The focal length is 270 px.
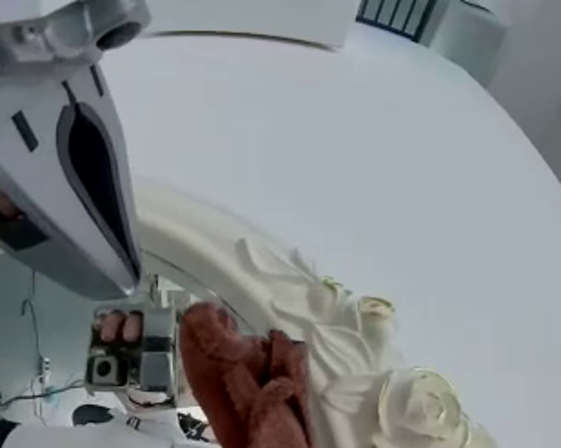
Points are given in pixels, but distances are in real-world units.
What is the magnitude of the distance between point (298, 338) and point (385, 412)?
5.9 centimetres

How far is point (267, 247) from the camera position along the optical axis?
0.174m

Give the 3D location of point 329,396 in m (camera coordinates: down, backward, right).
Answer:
(0.083, -0.115, 0.024)

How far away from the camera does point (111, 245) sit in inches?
4.49

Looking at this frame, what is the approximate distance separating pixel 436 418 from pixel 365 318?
6.1 cm

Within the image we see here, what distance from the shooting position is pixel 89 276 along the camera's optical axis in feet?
0.341

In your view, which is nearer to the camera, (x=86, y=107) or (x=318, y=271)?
(x=86, y=107)

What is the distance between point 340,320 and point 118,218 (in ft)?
0.400

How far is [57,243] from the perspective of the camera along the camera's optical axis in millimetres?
85

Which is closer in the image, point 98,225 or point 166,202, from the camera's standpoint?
point 98,225

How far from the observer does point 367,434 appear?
0.322 feet

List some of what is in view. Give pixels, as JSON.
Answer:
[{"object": "red cloth", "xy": [258, 414]}]

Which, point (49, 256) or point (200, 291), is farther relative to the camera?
point (200, 291)

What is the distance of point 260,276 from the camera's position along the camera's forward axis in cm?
16.1

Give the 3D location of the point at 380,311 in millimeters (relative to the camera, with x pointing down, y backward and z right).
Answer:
(43, -133, 52)

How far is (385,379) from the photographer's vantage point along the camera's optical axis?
11.3 centimetres

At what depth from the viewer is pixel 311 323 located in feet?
0.452
